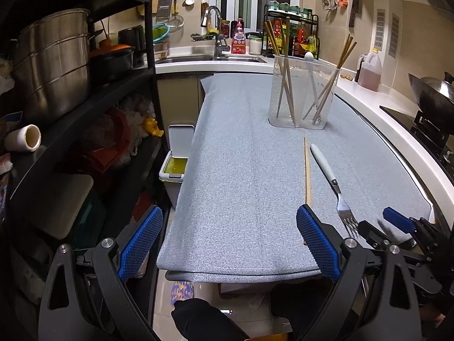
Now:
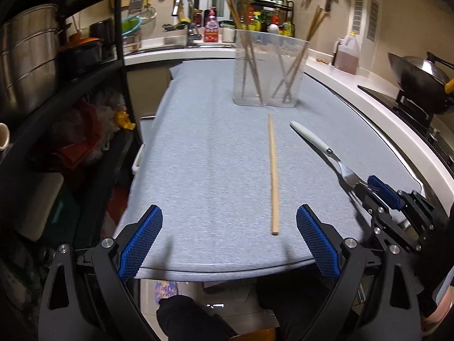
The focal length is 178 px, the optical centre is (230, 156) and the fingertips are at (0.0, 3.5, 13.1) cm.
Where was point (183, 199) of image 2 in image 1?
[234, 214]
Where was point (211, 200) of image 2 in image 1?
[258, 216]
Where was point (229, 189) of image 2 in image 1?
[272, 207]
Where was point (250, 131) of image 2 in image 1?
[285, 153]
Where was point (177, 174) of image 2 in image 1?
[226, 192]
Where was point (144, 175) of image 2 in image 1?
[193, 190]
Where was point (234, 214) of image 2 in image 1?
[277, 228]
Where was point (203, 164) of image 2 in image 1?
[249, 184]
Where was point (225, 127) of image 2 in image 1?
[264, 148]
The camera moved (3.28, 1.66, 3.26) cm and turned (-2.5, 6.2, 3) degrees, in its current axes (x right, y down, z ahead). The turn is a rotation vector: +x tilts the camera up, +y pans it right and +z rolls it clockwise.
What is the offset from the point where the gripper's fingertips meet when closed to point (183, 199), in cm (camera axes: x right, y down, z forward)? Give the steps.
Same point in image 1: (234, 214)
Lens distortion: small
With the camera's turn undone = (234, 214) rotated by (2.5, -6.2, -3) degrees = (218, 206)
Parallax in x = 218 − 183 = 35 px
Pixels from centre = 218 − 230 = -12 px
Depth = (focal length × move right − pixels from centre × move ahead) / parallax = (178 × 3.28 − (-12) × 3.26) / 35 = (583.84 − (-39.12)) / 35 = 622.96 / 35 = 17.8 cm
Right of the camera ≈ -4.9 cm
Down from the camera ≈ 4.4 cm
Offset = (right, down, depth) − fingertips = (-4.9, 4.4, 17.8) − (0.0, 3.5, 13.1) = (-4.9, 0.9, 4.7) cm
Between the fingers? no
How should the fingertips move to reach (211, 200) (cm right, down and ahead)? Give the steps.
Same point in image 1: (258, 216)
Lens distortion: too large to triangulate
Depth ≈ 17.3 cm
Right of the camera = (x − centre x) × depth / focal length = (211 − 230) × 17.3 / 178 = -1.8 cm
Down from the camera = (y − centre y) × depth / focal length = (200 − 156) × 17.3 / 178 = 4.3 cm
Offset = (right, down, depth) − fingertips = (-1.8, 4.3, 17.3) − (0.0, 3.5, 13.1) = (-1.8, 0.8, 4.2) cm
Between the fingers? no
